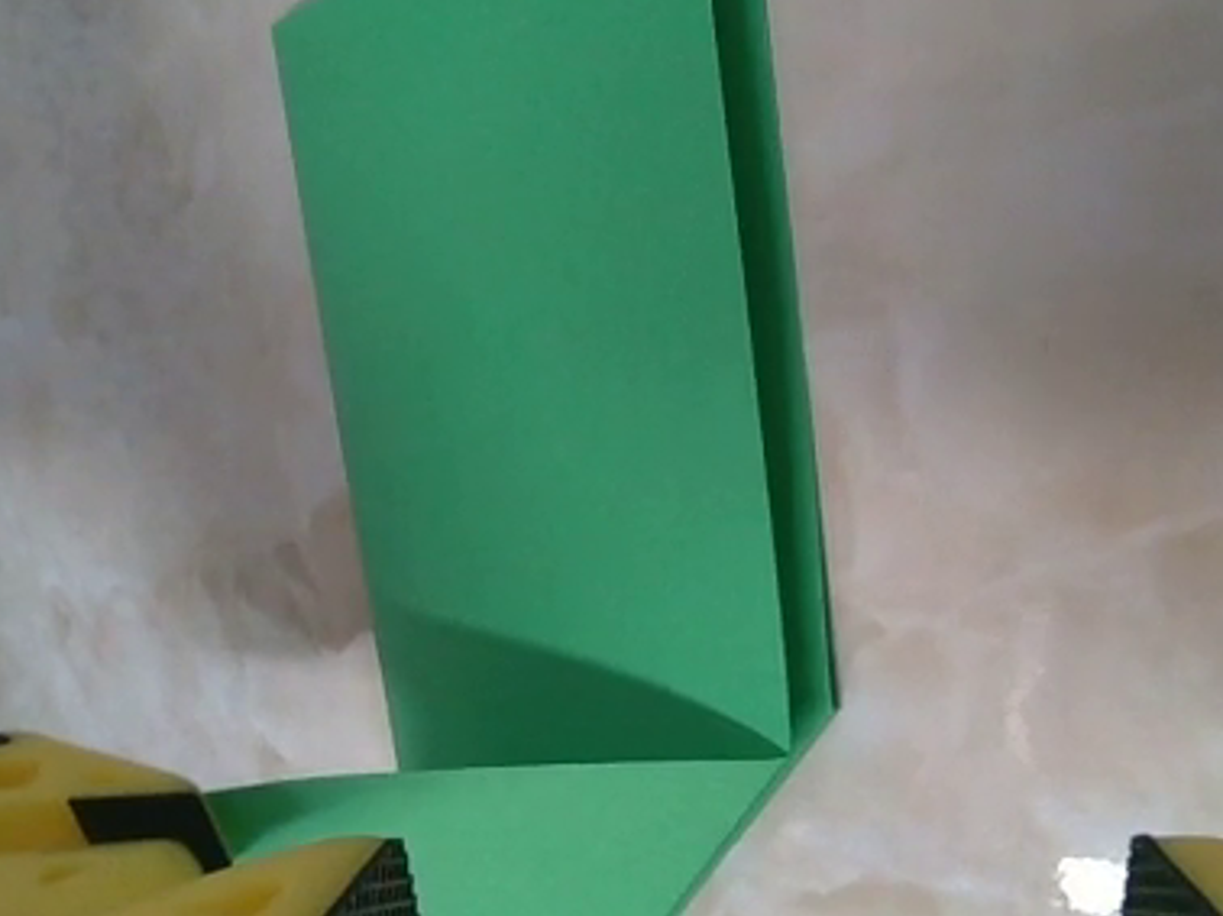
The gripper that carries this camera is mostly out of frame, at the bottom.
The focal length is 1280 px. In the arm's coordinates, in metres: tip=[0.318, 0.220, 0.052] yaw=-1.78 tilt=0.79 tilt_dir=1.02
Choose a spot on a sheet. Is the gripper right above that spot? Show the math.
Sheet: pixel (567, 341)
Where the gripper would land: (1067, 719)
Error right in the image ≈ -0.070 m
Error up in the image ≈ 0.031 m
Image right, in the arm's axes = (cos(yaw), sin(yaw)) = (cos(-1.78), sin(-1.78)) = (-0.208, -0.978)
Image up, in the arm's axes = (-sin(yaw), cos(yaw)) = (0.978, -0.208)
Move = error right × image right + error up × image up = -0.070 × (-0.208, -0.978) + 0.031 × (0.978, -0.208) = (0.045, 0.062) m
Target = tip + move = (0.318, 0.220) + (0.045, 0.062) = (0.363, 0.282) m
Distance to move = √(0.045² + 0.062²) = 0.077 m
Lined up (within 0.02 m)? 0.077 ≥ 0.02, so no
